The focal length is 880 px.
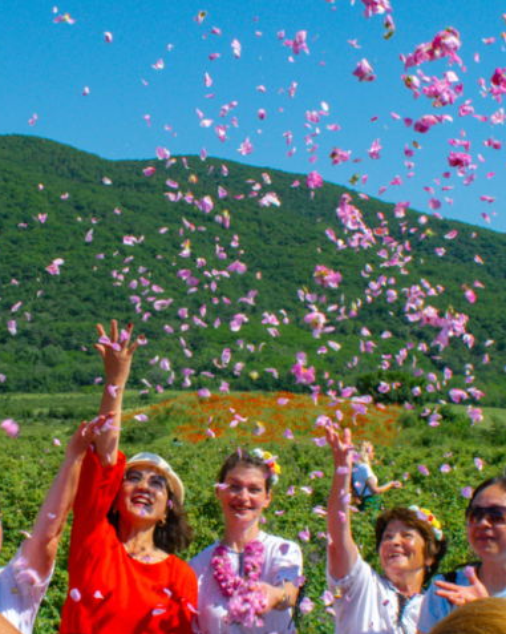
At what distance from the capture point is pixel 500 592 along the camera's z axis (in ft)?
14.5

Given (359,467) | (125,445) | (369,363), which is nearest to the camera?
(359,467)

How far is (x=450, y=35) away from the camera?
22.3ft

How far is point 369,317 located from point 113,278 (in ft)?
85.7

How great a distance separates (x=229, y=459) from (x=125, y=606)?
128 centimetres

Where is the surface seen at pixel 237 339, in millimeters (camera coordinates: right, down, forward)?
(-1126, 1618, 60351)

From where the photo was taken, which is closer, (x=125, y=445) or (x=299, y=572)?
(x=299, y=572)

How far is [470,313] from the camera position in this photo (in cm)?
6916

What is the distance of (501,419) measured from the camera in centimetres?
4993

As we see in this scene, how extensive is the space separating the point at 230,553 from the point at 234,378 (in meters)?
51.3

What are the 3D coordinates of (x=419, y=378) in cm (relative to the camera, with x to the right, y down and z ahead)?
(751, 283, 4030)

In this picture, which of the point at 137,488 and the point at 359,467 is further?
the point at 359,467

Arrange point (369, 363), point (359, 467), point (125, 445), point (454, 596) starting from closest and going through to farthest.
point (454, 596) < point (359, 467) < point (125, 445) < point (369, 363)

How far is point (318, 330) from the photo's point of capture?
9083 mm

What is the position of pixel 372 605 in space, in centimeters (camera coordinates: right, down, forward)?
(60, 146, 437)

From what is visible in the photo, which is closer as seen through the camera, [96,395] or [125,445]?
[125,445]

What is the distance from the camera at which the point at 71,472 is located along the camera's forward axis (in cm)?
409

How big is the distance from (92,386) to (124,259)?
20.6 m

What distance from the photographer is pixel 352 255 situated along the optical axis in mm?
75084

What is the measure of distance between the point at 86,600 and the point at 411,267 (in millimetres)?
68556

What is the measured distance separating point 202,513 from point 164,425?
2559 centimetres

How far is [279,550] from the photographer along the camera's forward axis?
4.84 m

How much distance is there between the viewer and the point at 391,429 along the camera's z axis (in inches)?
1630
